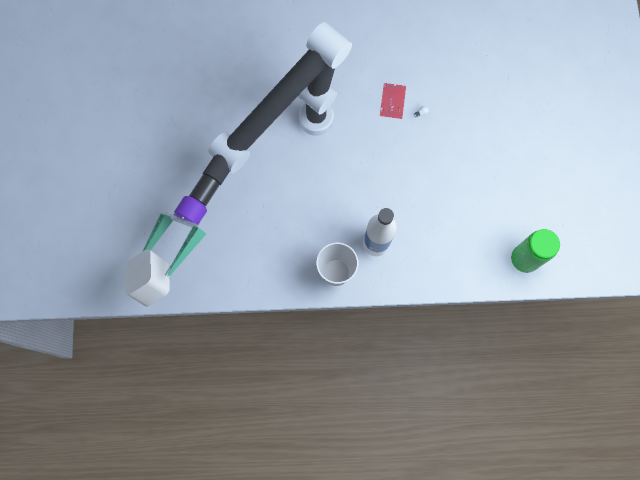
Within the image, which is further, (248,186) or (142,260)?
(248,186)

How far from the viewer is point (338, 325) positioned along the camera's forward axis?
2.410m

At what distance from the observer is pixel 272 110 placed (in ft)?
4.873

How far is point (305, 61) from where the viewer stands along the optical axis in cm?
142.9

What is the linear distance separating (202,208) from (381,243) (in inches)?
15.02

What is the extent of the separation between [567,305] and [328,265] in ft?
3.792

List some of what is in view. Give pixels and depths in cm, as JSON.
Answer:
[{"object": "card", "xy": [393, 100], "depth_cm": 172.6}, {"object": "cup", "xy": [337, 263], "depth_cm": 162.6}]

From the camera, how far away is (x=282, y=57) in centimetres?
175.1

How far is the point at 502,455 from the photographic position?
2.315 m

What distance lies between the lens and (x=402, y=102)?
1725 mm

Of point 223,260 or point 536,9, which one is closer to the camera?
point 223,260

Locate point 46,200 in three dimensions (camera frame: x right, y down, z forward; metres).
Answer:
(-0.624, -0.090, 1.659)

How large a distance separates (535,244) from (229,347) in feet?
3.979

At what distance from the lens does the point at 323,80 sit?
1.490 meters

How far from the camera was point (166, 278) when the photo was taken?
4.917 feet

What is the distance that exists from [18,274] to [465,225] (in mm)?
1007

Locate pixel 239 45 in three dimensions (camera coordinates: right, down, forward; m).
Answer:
(-0.194, -0.470, 1.758)

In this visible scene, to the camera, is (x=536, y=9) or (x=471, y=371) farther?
(x=471, y=371)
